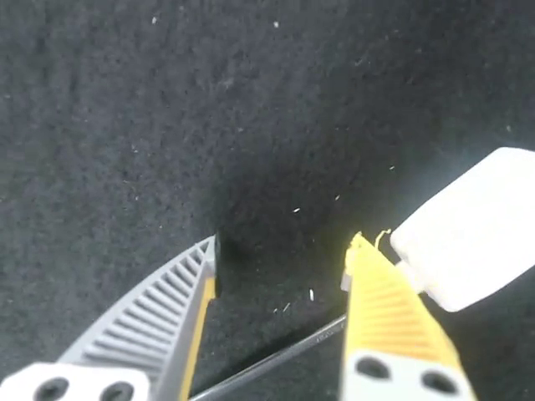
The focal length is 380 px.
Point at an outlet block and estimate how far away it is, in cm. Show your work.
Location: (472, 238)
Edge pixels: (447, 185), (516, 278)
Size in the image = sqrt((516 - 447)^2 + (278 - 185)^2) = 116 px
Physical size: about 3.3 cm
Depth = focal length * physical size / size in the image = 380 * 3.3 / 116 = 10.8 cm
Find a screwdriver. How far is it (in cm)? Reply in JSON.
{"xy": [267, 362], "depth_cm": 14.1}
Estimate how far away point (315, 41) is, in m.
0.116
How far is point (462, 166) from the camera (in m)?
0.131
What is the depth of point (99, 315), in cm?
13.2
